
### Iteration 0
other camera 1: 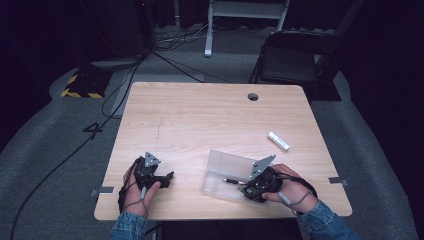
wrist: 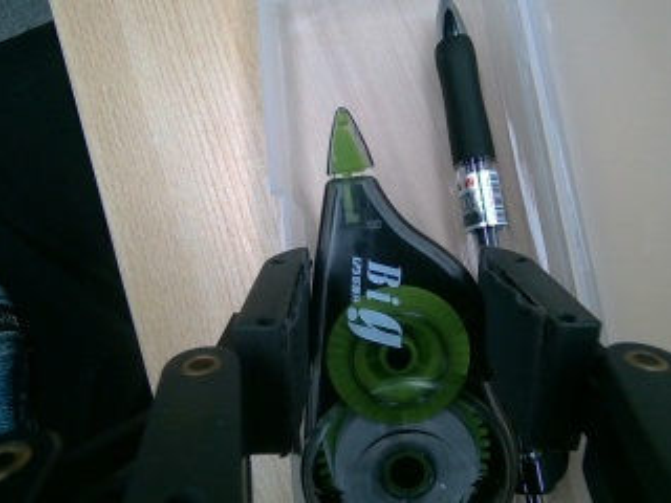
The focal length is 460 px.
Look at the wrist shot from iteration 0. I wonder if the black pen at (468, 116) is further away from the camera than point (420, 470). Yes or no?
yes

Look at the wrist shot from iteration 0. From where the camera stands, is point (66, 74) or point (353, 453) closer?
point (353, 453)


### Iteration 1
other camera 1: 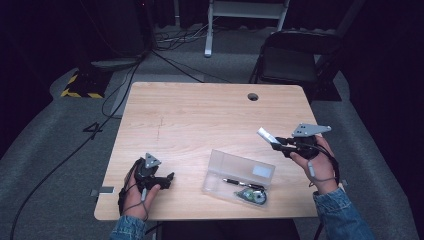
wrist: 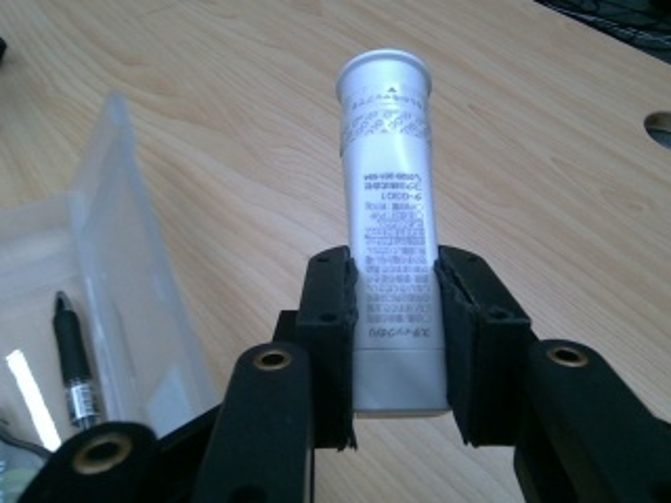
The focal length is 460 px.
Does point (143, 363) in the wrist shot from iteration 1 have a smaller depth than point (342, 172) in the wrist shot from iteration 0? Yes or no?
no

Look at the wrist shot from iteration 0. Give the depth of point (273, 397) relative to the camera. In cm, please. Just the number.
7.3

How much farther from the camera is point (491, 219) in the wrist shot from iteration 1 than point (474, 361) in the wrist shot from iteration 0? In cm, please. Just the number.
19.0

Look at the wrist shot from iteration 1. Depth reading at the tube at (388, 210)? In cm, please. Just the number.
9.9

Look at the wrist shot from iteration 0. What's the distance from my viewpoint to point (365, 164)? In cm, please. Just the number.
9.4

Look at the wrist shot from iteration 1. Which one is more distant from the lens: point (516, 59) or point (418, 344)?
point (516, 59)

